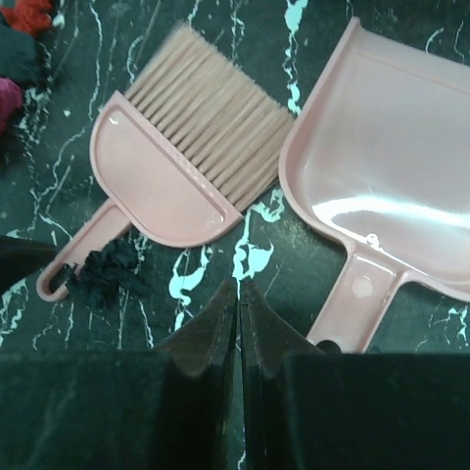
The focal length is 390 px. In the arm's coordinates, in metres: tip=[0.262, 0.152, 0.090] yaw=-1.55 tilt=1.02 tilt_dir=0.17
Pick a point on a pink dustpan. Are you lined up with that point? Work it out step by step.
Pink dustpan: pixel (418, 162)
Going straight down, the gripper lands at: (270, 290)
Offset right in the image: about 0.084 m
Offset up in the image: about 0.070 m
Image right, in the arm's axes = (cos(yaw), sin(yaw)) = (cos(-1.55), sin(-1.55)) = (0.021, -1.000)
Image up, in the arm's axes = (-sin(yaw), cos(yaw)) = (1.000, 0.021)
Move = offset right * image right + offset up * image up = 0.084 * (0.021, -1.000) + 0.070 * (1.000, 0.021) = (0.072, -0.083) m
New position = tip + move = (0.262, 0.152) + (0.072, -0.083) = (0.334, 0.069) m
Distance to move = sqrt(0.072^2 + (-0.083)^2) = 0.110 m
Lined up (within 0.02 m)? 0.110 >= 0.02, so no
